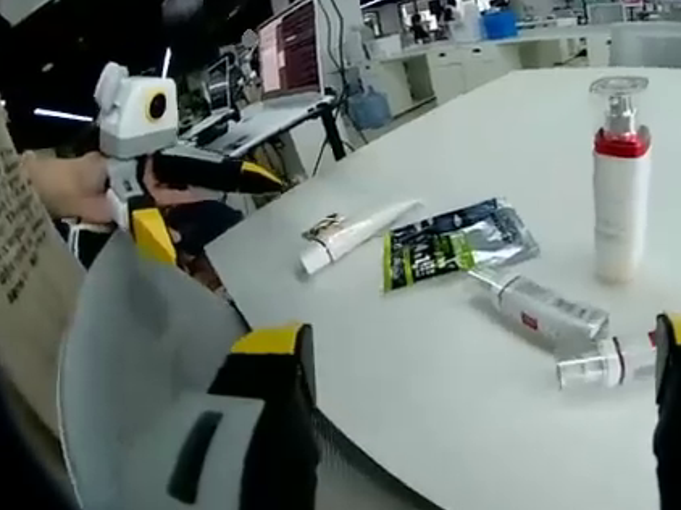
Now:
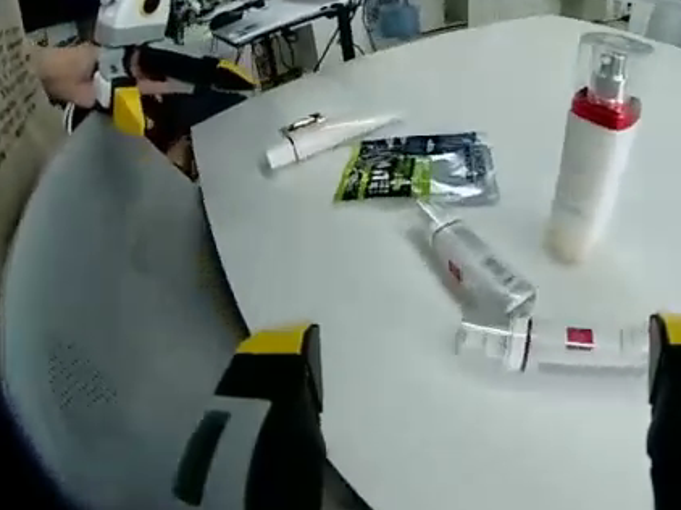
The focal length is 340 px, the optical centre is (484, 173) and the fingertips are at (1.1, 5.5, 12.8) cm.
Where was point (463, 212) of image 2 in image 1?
[516, 269]
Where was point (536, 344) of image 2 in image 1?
[627, 357]
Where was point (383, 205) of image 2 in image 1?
[434, 284]
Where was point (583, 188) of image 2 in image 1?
[619, 216]
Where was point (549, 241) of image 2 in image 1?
[599, 271]
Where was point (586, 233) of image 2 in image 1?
[630, 254]
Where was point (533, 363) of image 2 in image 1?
[629, 373]
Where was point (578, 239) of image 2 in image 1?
[624, 262]
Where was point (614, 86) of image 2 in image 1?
[625, 121]
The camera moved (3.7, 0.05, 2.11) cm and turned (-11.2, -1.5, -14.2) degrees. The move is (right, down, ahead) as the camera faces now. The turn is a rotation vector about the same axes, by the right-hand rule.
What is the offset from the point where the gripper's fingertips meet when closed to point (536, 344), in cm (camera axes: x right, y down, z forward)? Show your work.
Match in image 1: (627, 357)
Lens distortion: too large to triangulate
Depth by eye ≈ 16.9 cm
Right of the camera ≈ 2.9 cm
Down from the camera ≈ 9.5 cm
Offset = (right, down, depth) - fingertips = (2.9, 9.5, 16.9) - (1.1, 5.5, 12.8) = (1.8, 4.0, 4.1) cm
Would the fingertips close on that exact spot? no
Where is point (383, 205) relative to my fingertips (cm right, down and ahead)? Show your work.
Match in image 1: (434, 284)
Lens distortion: small
Corrected for the turn = (434, 284) rotated by (11.2, 1.5, 14.2) degrees = (428, 201)
Shift in x = 428 - 383 = 45 px
Pixels from centre = 428 - 484 = -56 px
Depth = (focal length × move right - pixels from centre × move ahead) / shift = (340 × 3.7 - (-56) × 2.11) / 45 = (1258 - (-118.16)) / 45 = 1376.16 / 45 = 30.6 cm
Right of the camera ≈ -9.5 cm
Down from the camera ≈ 3.1 cm
Offset = (right, down, depth) - fingertips = (-9.5, 3.1, 30.6) - (1.1, 5.5, 12.8) = (-10.6, -2.4, 17.8) cm
Would the fingertips close on that exact spot? no
